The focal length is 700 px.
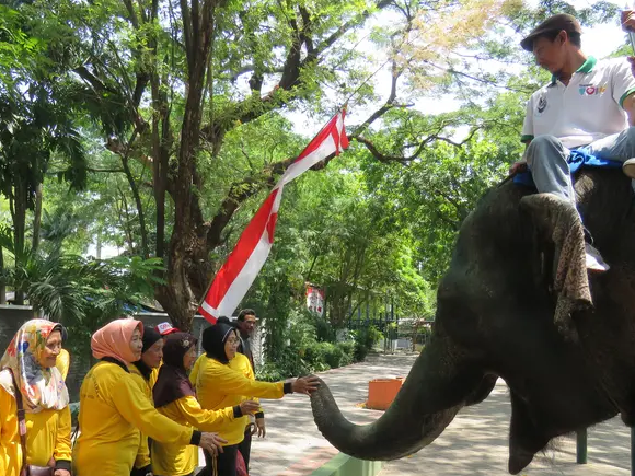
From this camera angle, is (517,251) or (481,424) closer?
(517,251)

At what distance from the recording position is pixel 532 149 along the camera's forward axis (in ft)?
7.20

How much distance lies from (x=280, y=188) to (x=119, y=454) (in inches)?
134

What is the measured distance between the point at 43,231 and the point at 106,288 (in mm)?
9500

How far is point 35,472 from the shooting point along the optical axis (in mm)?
3967

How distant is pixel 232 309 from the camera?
6069mm

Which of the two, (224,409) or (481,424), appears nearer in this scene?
(224,409)

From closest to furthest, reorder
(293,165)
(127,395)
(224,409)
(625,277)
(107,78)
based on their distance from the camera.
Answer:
1. (625,277)
2. (127,395)
3. (224,409)
4. (293,165)
5. (107,78)

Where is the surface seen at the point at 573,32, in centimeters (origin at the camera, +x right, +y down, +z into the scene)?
(91, -73, 254)

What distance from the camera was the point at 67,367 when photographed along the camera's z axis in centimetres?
505

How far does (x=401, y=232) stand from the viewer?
2359 centimetres

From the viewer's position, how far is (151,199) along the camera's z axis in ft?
62.9

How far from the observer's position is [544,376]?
7.01ft

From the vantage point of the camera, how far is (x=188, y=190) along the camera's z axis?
9.89 metres

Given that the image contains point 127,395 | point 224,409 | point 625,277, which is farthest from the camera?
point 224,409

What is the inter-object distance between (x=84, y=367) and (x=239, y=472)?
456 cm

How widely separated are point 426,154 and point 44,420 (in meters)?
15.1

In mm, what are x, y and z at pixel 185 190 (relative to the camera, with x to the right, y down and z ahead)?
(-1871, -667, 9891)

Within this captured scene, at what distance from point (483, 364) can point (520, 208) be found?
0.51 metres

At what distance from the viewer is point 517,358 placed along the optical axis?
2160mm

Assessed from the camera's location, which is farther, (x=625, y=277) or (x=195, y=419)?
(x=195, y=419)

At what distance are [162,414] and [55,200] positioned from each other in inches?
750

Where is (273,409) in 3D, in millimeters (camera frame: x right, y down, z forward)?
(-770, 2974, 12153)
